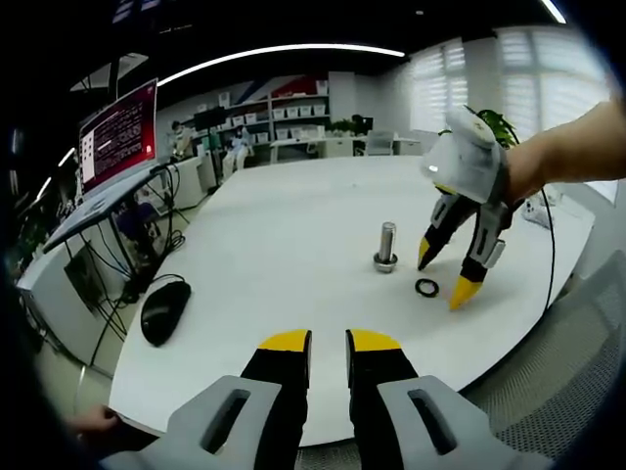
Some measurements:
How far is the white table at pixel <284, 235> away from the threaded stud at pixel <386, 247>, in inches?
Roughly 8.0 inches in a straight line.

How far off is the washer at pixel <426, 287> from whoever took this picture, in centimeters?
About 25.0 centimeters.

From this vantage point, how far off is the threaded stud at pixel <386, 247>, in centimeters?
Its depth is about 27.3 centimeters.

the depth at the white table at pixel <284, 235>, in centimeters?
Estimated at 39.4 centimeters.

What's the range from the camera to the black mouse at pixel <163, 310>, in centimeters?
20.0 centimeters.

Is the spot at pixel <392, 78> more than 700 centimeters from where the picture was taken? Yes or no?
no

